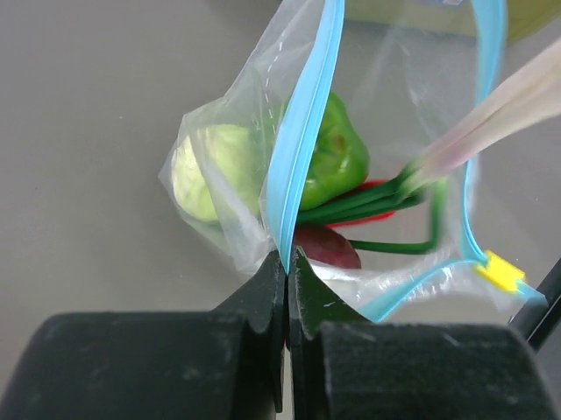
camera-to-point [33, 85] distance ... 329 millimeters
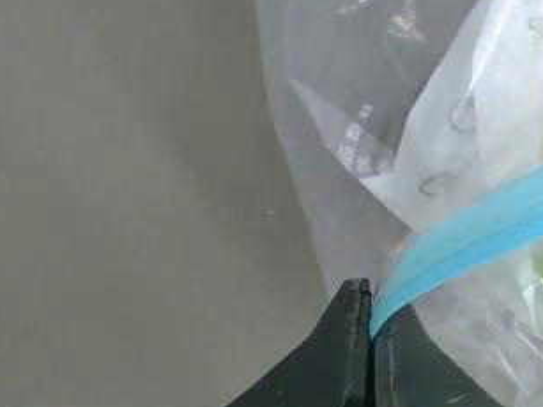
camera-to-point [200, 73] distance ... 296 millimeters
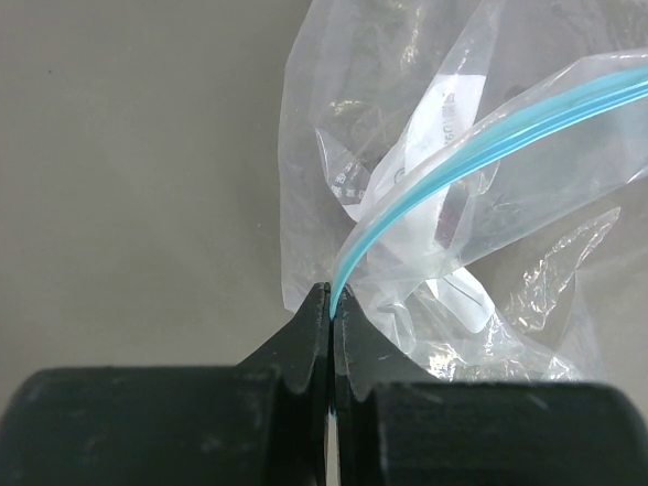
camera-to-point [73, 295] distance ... 271 millimeters
